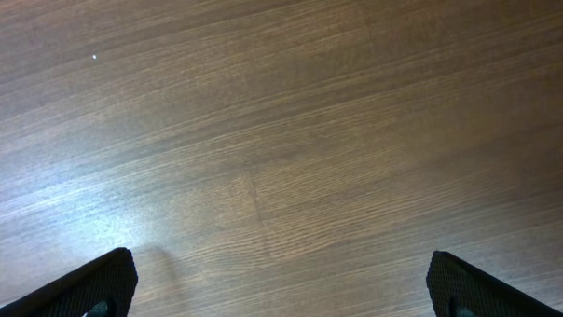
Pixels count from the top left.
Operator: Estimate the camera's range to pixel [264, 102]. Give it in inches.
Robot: 12.9in
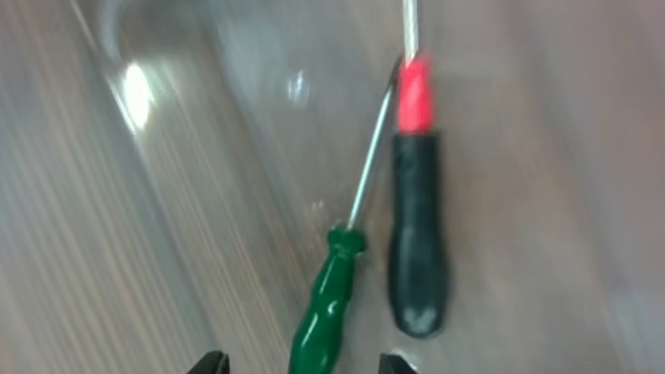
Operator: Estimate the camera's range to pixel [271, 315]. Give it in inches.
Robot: 8.0in
